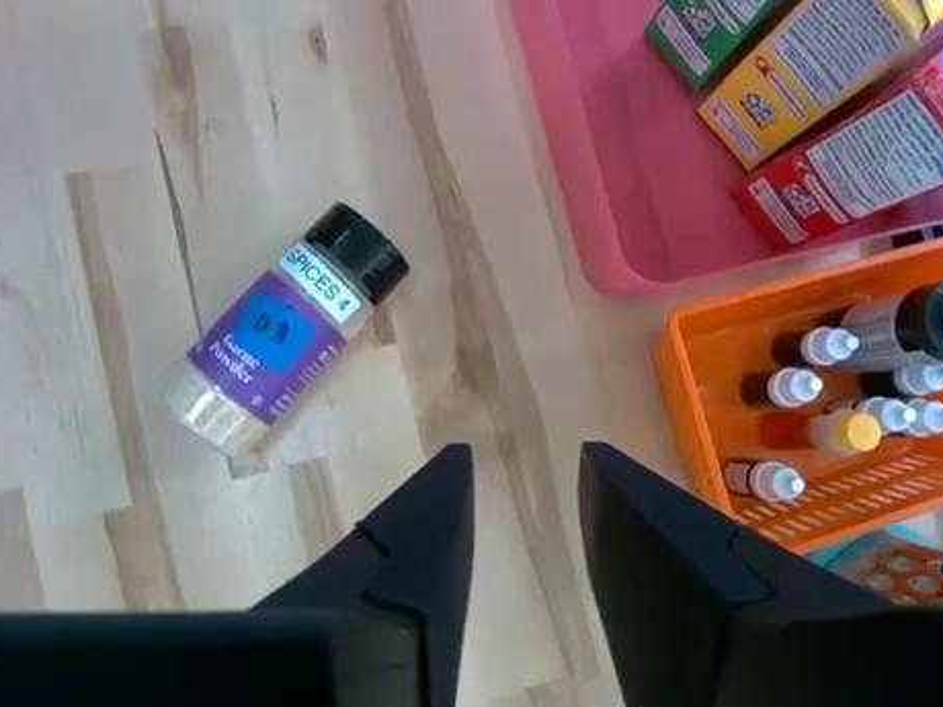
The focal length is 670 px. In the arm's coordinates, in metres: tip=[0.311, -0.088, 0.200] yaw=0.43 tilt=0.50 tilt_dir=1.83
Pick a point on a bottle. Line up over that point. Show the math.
Bottle: pixel (290, 324)
Going straight down, the gripper lands at: (459, 466)
Gap right in the picture ~ -0.072 m
Gap up in the picture ~ 0.057 m
Picture right, in the arm's axes = (cos(yaw), sin(yaw)) = (cos(0.43), sin(0.43)) = (0.909, 0.417)
Picture up, in the arm's axes = (-sin(yaw), cos(yaw)) = (-0.417, 0.909)
Move = gap right * picture right + gap up * picture up = -0.072 * (0.909, 0.417) + 0.057 * (-0.417, 0.909) = (-0.089, 0.022) m
Target = tip + move = (0.311, -0.088) + (-0.089, 0.022) = (0.222, -0.066) m
Distance to move = sqrt((-0.089)**2 + 0.022**2) = 0.092 m
Lined up already (within 0.02 m)? 0.092 >= 0.02, so no
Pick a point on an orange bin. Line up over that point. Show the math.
Orange bin: pixel (878, 488)
Going straight down, the gripper lands at: (459, 466)
Gap right in the picture ~ 0.195 m
Gap up in the picture ~ -0.010 m
Picture right, in the arm's axes = (cos(yaw), sin(yaw)) = (cos(0.43), sin(0.43)) = (0.909, 0.417)
Picture up, in the arm's axes = (-sin(yaw), cos(yaw)) = (-0.417, 0.909)
Move = gap right * picture right + gap up * picture up = 0.195 * (0.909, 0.417) + (-0.010) * (-0.417, 0.909) = (0.181, 0.072) m
Target = tip + move = (0.311, -0.088) + (0.181, 0.072) = (0.492, -0.016) m
Distance to move = sqrt(0.181**2 + 0.072**2) = 0.195 m
Lined up already (within 0.02 m)? 0.195 >= 0.02, so no
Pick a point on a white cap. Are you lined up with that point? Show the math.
White cap: pixel (833, 345)
Going straight down, the gripper lands at: (459, 466)
Gap right in the picture ~ 0.167 m
Gap up in the picture ~ 0.054 m
Picture right, in the arm's axes = (cos(yaw), sin(yaw)) = (cos(0.43), sin(0.43)) = (0.909, 0.417)
Picture up, in the arm's axes = (-sin(yaw), cos(yaw)) = (-0.417, 0.909)
Move = gap right * picture right + gap up * picture up = 0.167 * (0.909, 0.417) + 0.054 * (-0.417, 0.909) = (0.129, 0.119) m
Target = tip + move = (0.311, -0.088) + (0.129, 0.119) = (0.440, 0.031) m
Distance to move = sqrt(0.129**2 + 0.119**2) = 0.176 m
Lined up (within 0.02 m)? 0.176 >= 0.02, so no
